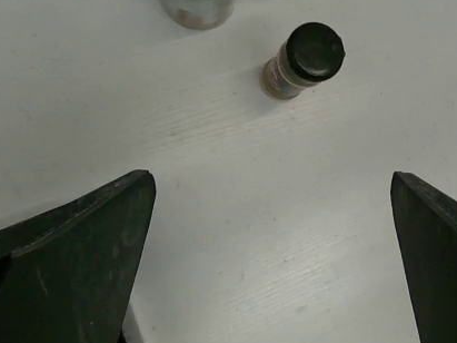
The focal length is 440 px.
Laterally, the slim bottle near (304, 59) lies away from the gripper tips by 0.016m to the right.
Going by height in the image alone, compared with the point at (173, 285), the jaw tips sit higher.
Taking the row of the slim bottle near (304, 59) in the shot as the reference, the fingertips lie below it.
